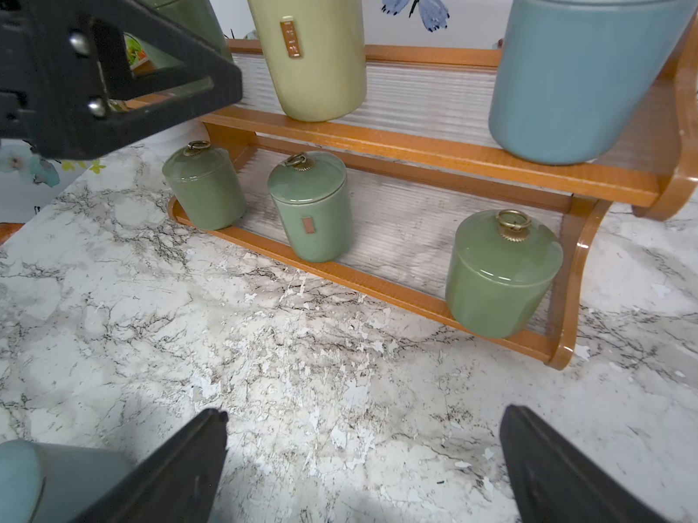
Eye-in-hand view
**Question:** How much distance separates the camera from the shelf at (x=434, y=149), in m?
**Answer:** Roughly 0.199 m

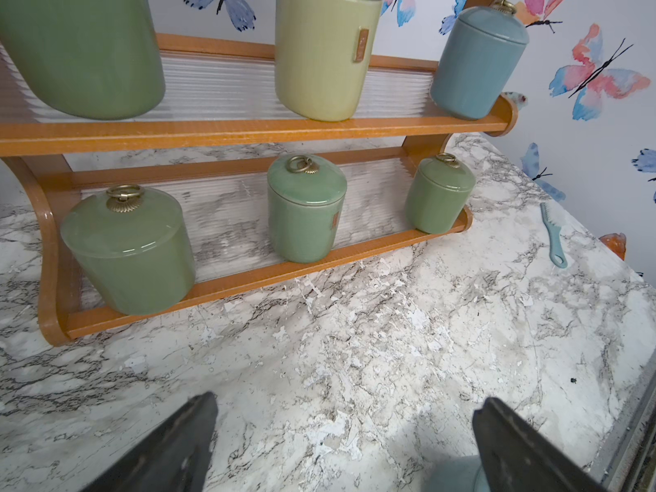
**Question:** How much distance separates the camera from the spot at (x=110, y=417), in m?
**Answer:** Roughly 0.225 m

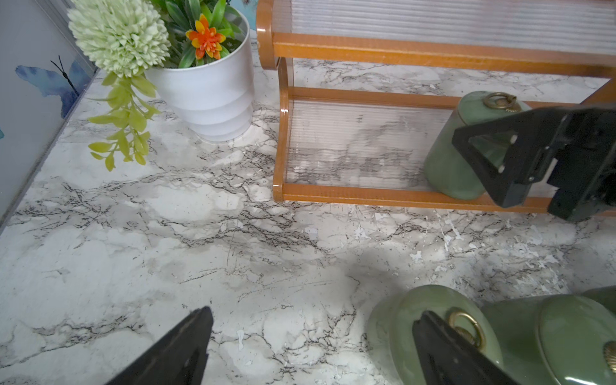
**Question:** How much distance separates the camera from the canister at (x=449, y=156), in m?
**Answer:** Roughly 0.232 m

